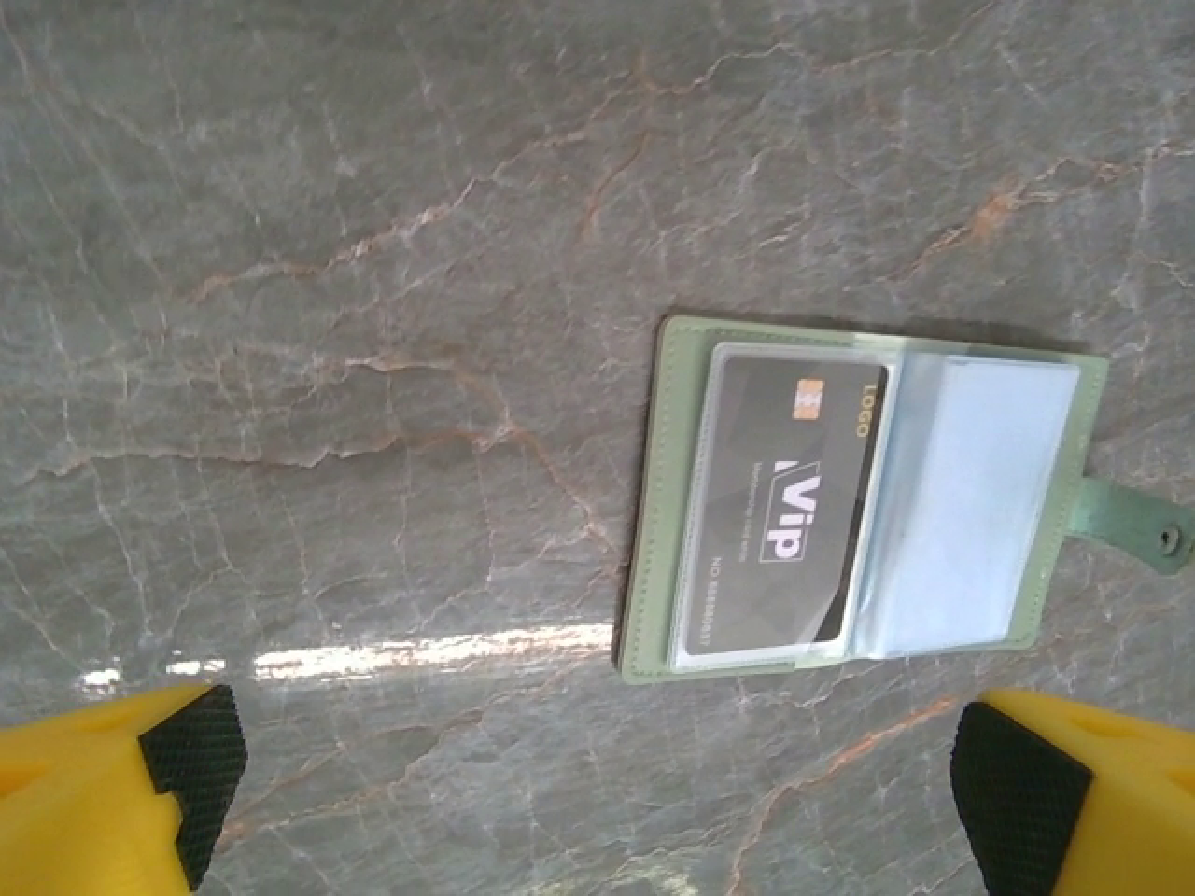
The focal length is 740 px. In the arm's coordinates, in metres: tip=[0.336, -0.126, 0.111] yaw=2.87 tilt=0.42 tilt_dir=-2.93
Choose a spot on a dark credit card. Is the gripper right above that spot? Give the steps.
Dark credit card: pixel (781, 504)
Spot straight below the gripper: (455, 496)
Gap right in the picture ≈ 0.089 m
Gap up in the picture ≈ -0.011 m
Picture right, in the arm's axes = (cos(yaw), sin(yaw)) = (cos(2.87), sin(2.87)) = (-0.963, 0.268)
Picture up, in the arm's axes = (-sin(yaw), cos(yaw)) = (-0.268, -0.963)
Move = gap right * picture right + gap up * picture up = 0.089 * (-0.963, 0.268) + (-0.011) * (-0.268, -0.963) = (-0.083, 0.034) m
Target = tip + move = (0.336, -0.126) + (-0.083, 0.034) = (0.253, -0.092) m
Length of the move = sqrt((-0.083)^2 + 0.034^2) = 0.090 m
Lined up (within 0.02 m)? 0.090 >= 0.02, so no
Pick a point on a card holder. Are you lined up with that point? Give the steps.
Card holder: pixel (1046, 372)
Spot straight below the gripper: (455, 496)
Gap right in the picture ≈ 0.176 m
Gap up in the picture ≈ 0.021 m
Picture right, in the arm's axes = (cos(yaw), sin(yaw)) = (cos(2.87), sin(2.87)) = (-0.963, 0.268)
Picture up, in the arm's axes = (-sin(yaw), cos(yaw)) = (-0.268, -0.963)
Move = gap right * picture right + gap up * picture up = 0.176 * (-0.963, 0.268) + 0.021 * (-0.268, -0.963) = (-0.175, 0.027) m
Target = tip + move = (0.336, -0.126) + (-0.175, 0.027) = (0.161, -0.099) m
Length of the move = sqrt((-0.175)^2 + 0.027^2) = 0.177 m
Lined up (within 0.02 m)? 0.177 >= 0.02, so no
